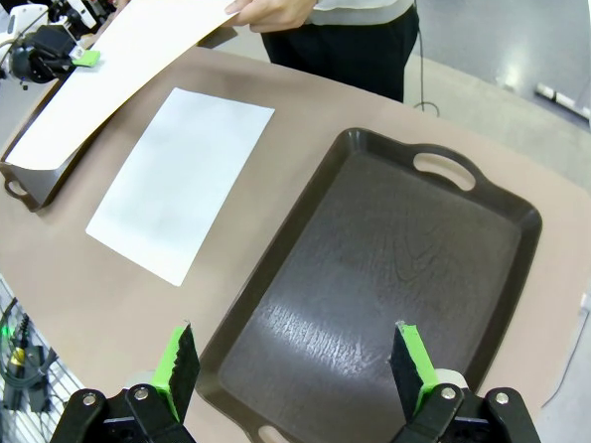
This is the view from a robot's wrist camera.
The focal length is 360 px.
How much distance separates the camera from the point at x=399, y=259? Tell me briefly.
Roughly 407 mm.

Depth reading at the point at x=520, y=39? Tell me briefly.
Approximately 1645 mm.

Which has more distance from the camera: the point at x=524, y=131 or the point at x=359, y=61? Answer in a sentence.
I think the point at x=524, y=131.

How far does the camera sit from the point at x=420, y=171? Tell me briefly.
About 440 mm.

